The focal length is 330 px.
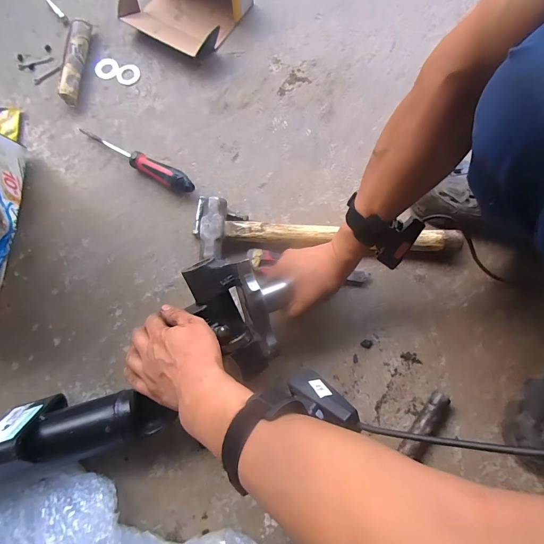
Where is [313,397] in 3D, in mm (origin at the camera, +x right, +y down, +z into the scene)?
(36, 108, 288)

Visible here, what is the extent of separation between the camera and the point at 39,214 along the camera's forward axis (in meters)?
0.552

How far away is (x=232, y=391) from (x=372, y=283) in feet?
1.014

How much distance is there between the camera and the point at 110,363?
503 millimetres

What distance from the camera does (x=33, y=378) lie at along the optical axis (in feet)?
1.643

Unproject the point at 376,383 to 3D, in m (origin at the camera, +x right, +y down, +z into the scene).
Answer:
(0.155, 0.165, 0.490)

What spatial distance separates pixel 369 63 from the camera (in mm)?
609

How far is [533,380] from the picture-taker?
0.462 m

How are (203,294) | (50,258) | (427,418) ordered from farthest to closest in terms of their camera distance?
(50,258)
(427,418)
(203,294)

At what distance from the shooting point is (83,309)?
0.522 m

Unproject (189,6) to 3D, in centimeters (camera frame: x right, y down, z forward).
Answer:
(-15.4, -49.6, 62.2)

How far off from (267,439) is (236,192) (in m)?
0.412

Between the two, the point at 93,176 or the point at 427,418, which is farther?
the point at 93,176

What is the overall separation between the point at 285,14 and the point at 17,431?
78.4 centimetres

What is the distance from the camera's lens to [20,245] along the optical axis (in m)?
0.542

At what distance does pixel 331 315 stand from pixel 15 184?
1.709 ft

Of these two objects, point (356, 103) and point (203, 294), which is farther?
point (356, 103)

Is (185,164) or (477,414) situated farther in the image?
(185,164)

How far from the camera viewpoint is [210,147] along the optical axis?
57.7cm

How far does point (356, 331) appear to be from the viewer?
0.507 meters

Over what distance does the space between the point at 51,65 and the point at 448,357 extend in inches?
32.89

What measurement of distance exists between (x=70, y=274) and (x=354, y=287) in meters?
0.452

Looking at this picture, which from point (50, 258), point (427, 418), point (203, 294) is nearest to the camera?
point (203, 294)
